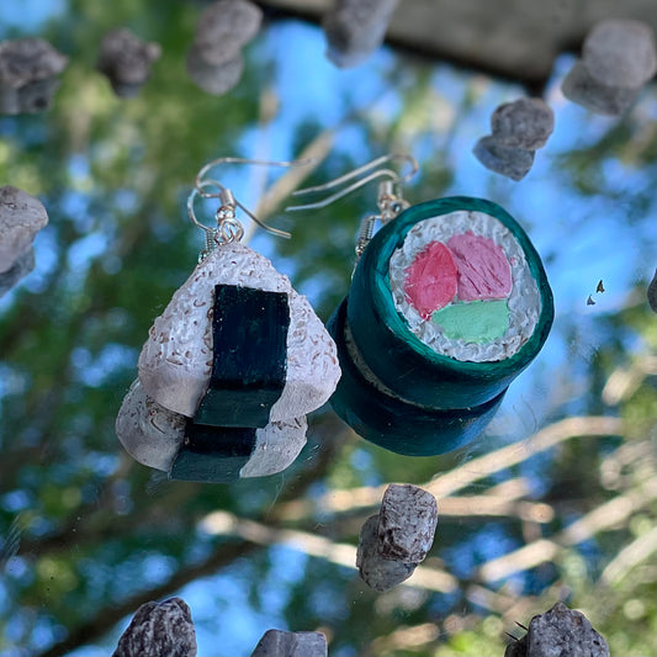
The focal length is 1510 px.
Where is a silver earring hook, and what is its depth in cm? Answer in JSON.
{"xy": [360, 181], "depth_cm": 20.1}
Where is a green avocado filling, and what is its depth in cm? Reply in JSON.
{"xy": [473, 321], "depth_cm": 16.8}
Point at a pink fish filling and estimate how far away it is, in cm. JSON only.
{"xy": [432, 279], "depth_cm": 16.9}
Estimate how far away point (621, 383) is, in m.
0.184
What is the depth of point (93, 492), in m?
0.168
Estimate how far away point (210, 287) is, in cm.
16.0
